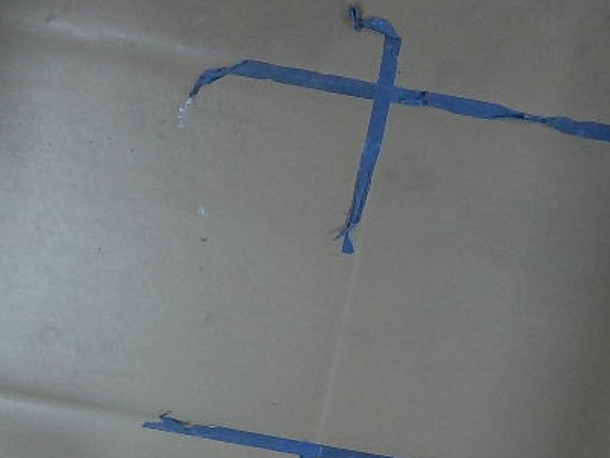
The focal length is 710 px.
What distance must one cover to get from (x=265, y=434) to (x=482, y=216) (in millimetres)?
203

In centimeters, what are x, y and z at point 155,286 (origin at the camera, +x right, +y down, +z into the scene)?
(-9.7, 3.8, 45.6)

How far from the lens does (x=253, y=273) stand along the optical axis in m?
0.46

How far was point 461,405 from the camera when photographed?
0.47 m

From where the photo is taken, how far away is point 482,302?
0.46 meters

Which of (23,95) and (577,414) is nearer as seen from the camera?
(23,95)

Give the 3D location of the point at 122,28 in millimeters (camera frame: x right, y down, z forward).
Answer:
(-110, -121, 431)

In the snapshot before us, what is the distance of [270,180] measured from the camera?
0.45 meters

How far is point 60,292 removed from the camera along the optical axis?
0.46 meters

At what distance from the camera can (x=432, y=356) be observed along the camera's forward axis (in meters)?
0.47

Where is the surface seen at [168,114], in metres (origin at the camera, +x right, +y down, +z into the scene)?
(-0.085, -0.070, 0.439)

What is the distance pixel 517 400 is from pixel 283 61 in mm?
268

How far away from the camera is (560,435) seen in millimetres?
476

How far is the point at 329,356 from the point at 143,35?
0.23 m

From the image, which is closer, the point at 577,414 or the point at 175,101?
the point at 175,101

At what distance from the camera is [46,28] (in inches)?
16.93

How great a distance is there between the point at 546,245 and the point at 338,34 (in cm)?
18.6

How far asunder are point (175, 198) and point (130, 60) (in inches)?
3.47

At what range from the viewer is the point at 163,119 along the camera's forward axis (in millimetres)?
439

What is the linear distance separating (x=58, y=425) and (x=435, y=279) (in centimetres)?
27.2
